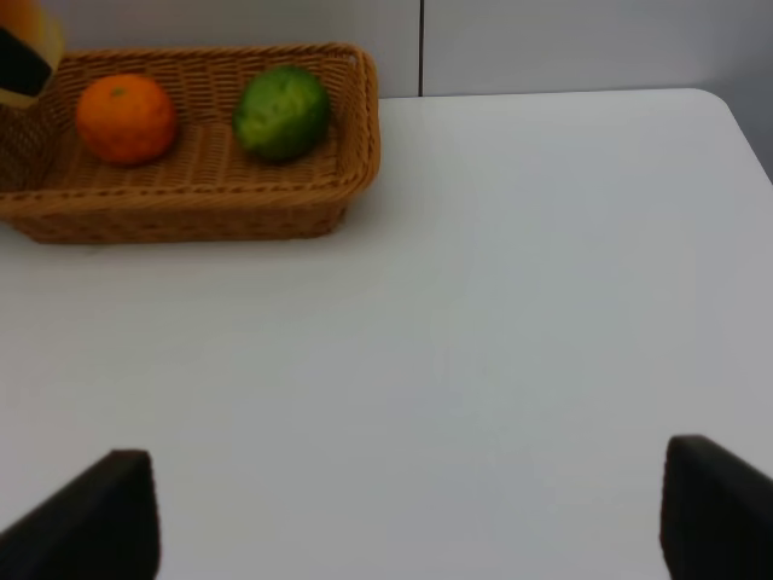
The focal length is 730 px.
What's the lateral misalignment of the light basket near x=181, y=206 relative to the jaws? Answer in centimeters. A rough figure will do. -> left by 14
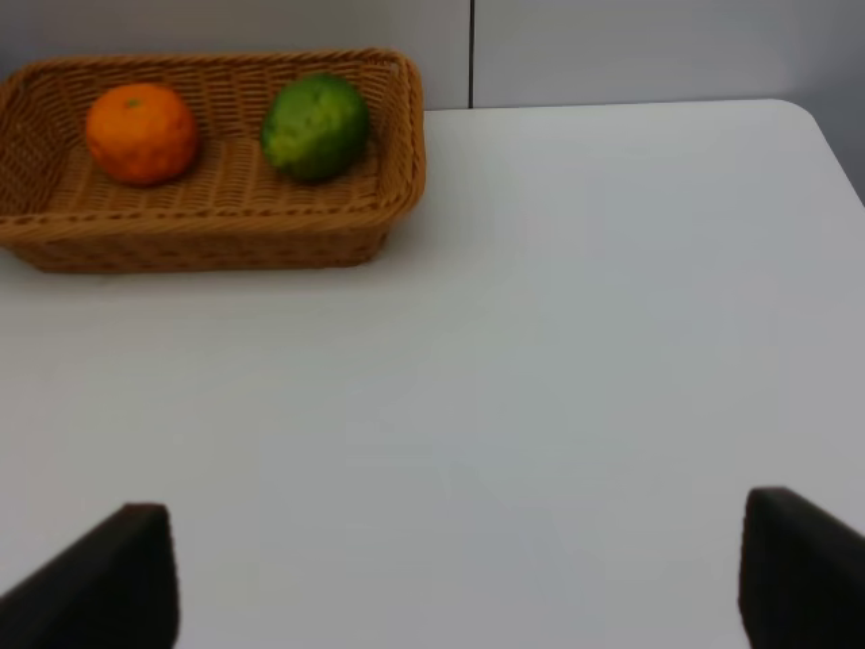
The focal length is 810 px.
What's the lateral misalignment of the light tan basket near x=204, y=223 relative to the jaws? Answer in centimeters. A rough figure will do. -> left by 14
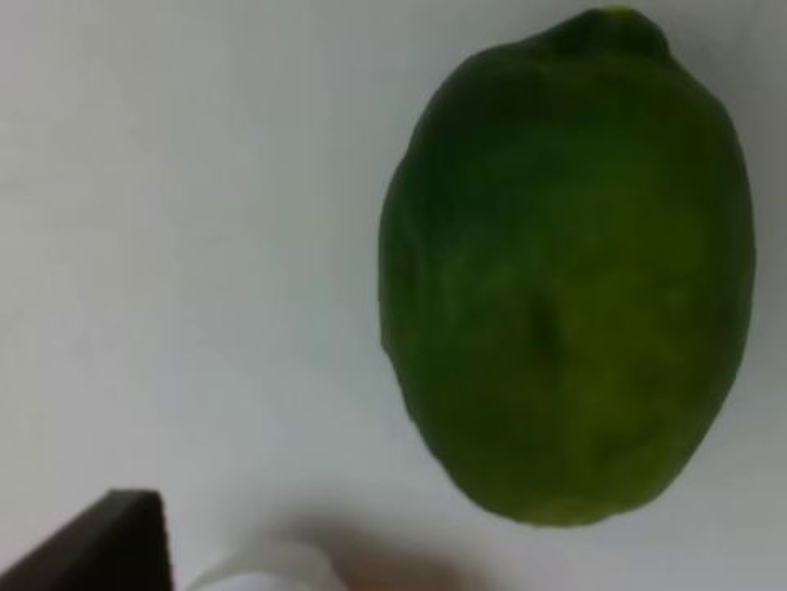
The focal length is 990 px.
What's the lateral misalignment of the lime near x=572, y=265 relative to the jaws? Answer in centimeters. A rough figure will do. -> right by 1
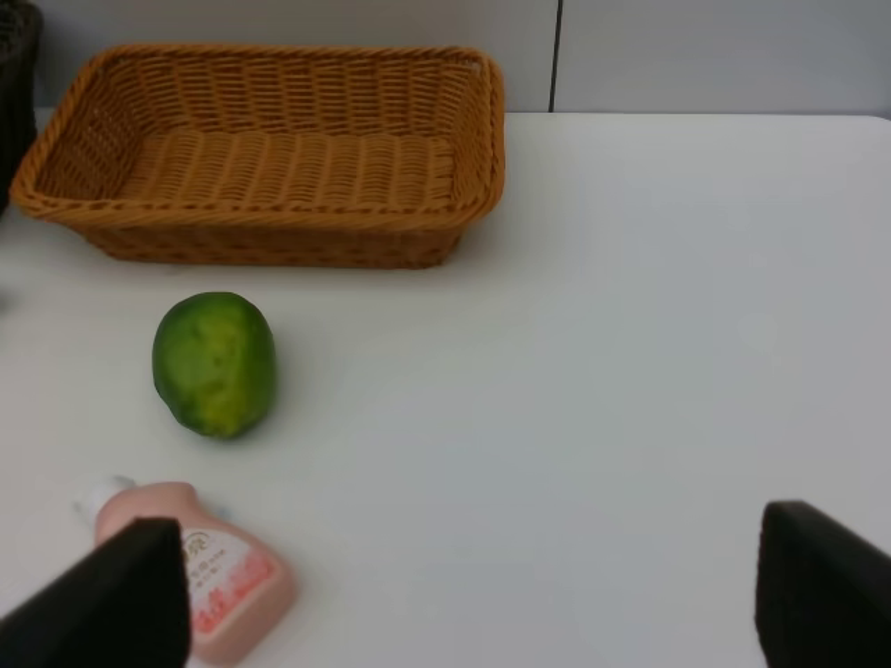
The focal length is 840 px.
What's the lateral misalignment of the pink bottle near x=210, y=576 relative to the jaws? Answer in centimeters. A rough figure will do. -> left by 10
